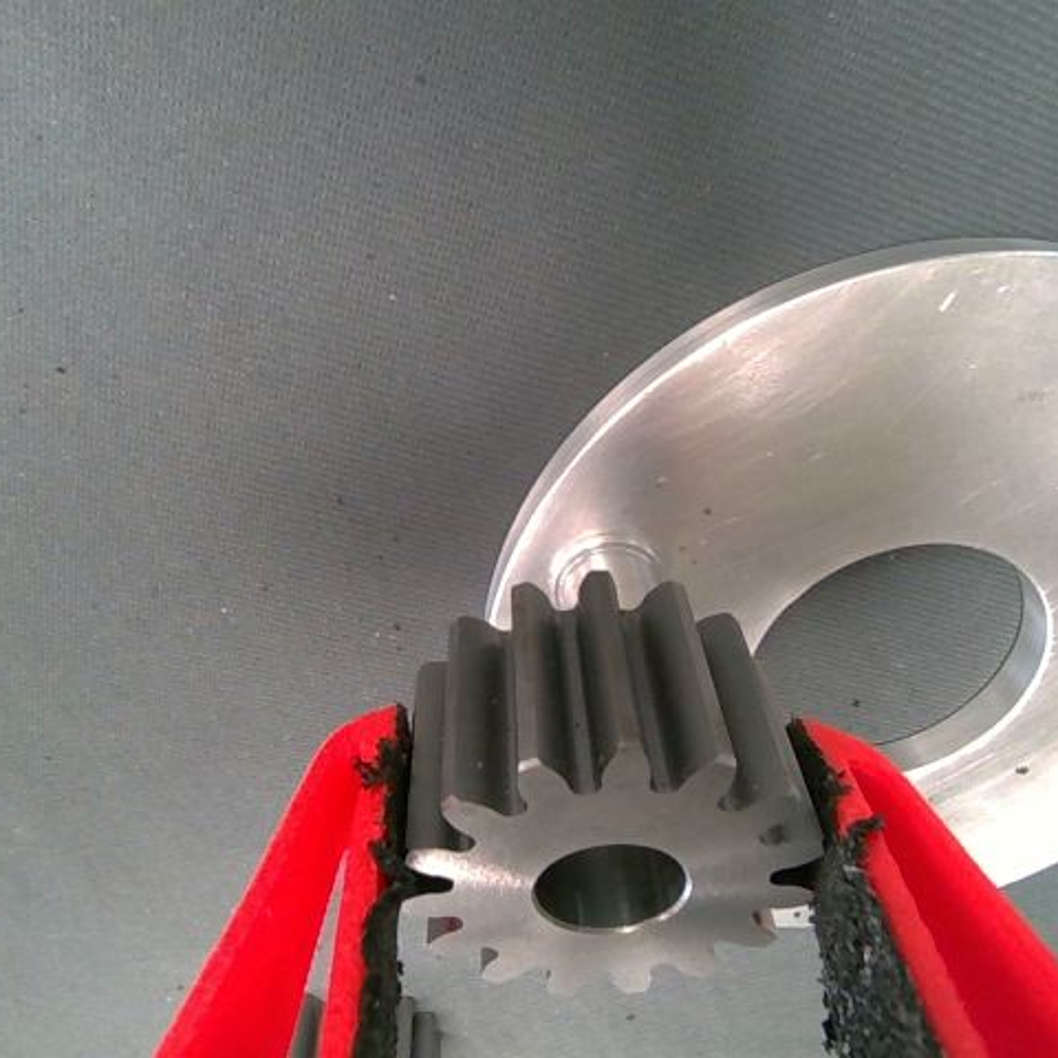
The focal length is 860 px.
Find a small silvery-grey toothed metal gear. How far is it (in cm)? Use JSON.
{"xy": [613, 805], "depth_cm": 7.7}
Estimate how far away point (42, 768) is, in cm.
15.2
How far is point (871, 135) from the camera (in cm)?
10.6
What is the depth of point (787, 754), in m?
0.080
